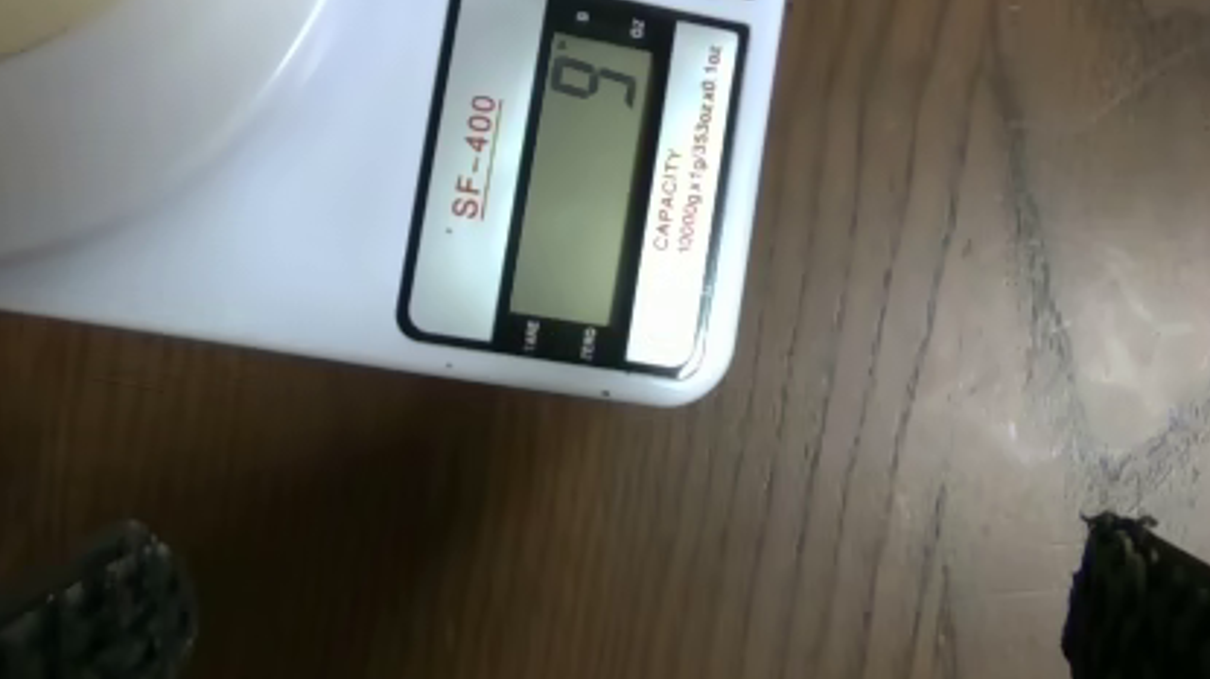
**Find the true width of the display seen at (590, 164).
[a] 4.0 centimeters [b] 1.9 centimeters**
b

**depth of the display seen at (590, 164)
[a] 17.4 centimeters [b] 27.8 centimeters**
a

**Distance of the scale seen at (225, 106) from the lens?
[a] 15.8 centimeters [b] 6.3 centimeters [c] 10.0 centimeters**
a

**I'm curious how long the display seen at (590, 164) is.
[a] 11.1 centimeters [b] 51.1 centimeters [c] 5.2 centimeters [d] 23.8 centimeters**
c

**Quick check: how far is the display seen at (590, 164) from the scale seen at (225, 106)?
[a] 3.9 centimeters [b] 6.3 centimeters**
b

